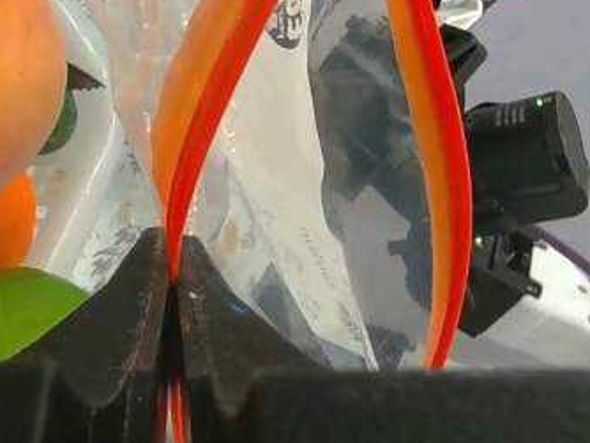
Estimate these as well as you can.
What depth does the camera see the surface at (82, 89) at?
1: 1309mm
2: 298mm
3: 624mm
2: 298mm
Which is nearer to the camera, would you say: the surface at (75, 297) or the surface at (73, 55)?
1: the surface at (75, 297)
2: the surface at (73, 55)
1: the surface at (75, 297)
Find the distance between the surface at (41, 348) and the camera.
1: 80mm
2: 37mm
1: 80mm
